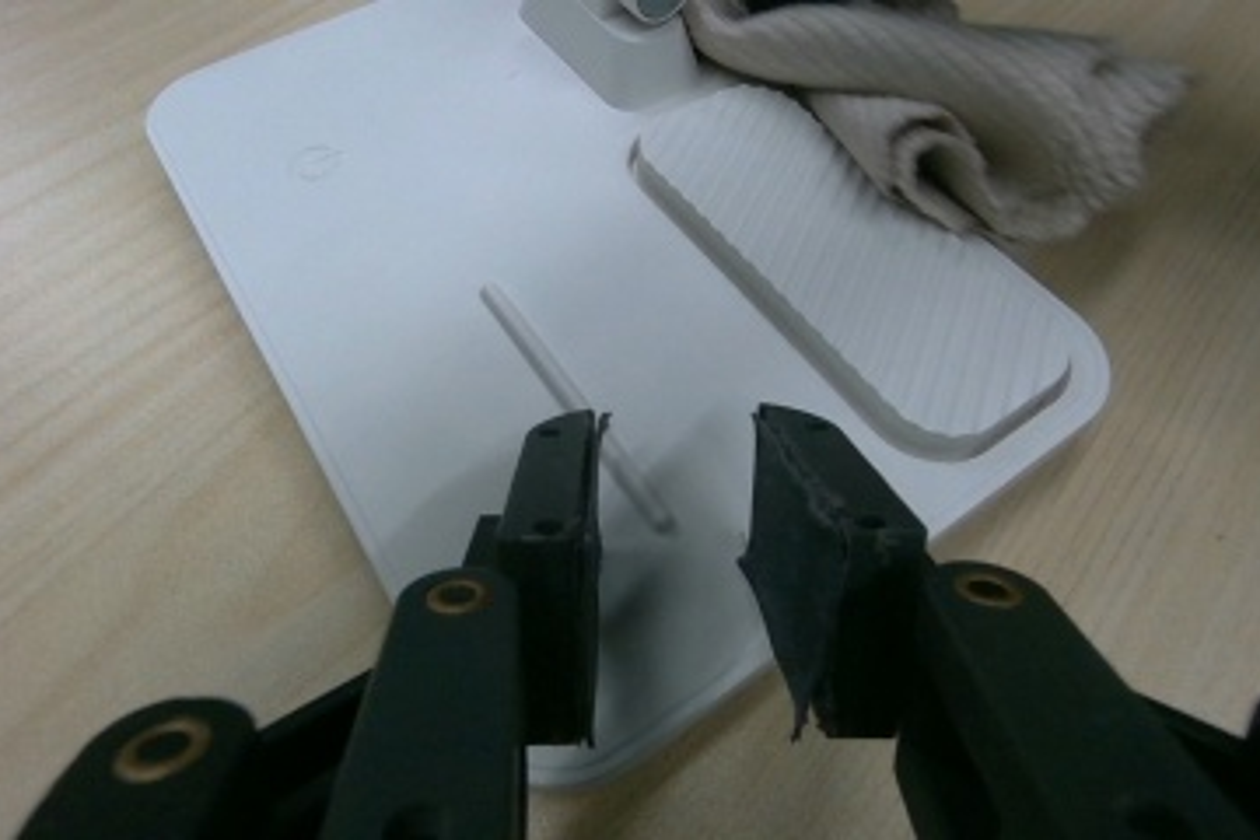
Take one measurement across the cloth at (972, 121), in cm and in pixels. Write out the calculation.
Physical size ≈ 8.5 cm
Edges: (705, 54), (1143, 164)
Size in the image = sqrt((1143 - 705)^2 + (164 - 54)^2) = 452 px
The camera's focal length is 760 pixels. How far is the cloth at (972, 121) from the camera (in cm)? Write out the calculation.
Depth = focal length * physical size / size in the image = 760 * 8.5 / 452 = 14.3 cm
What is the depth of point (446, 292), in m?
0.137
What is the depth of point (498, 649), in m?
0.061
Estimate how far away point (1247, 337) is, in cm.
15.3
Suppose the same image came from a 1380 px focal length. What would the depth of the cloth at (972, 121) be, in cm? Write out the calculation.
Depth = focal length * physical size / size in the image = 1380 * 8.5 / 452 = 26.0 cm
